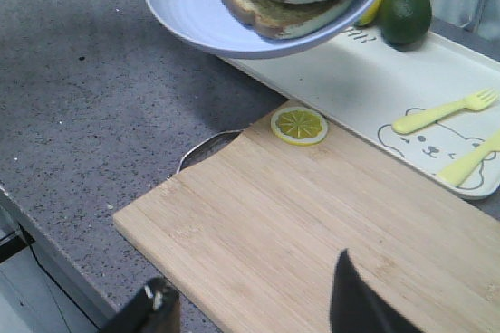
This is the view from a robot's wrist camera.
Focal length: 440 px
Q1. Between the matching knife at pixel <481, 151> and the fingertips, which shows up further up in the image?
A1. The matching knife at pixel <481, 151>.

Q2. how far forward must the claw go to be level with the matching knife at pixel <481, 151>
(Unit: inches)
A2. 14.1 in.

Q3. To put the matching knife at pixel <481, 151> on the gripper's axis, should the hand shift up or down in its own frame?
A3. Down.

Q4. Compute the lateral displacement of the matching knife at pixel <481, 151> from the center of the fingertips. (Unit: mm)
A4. Right by 244 mm.

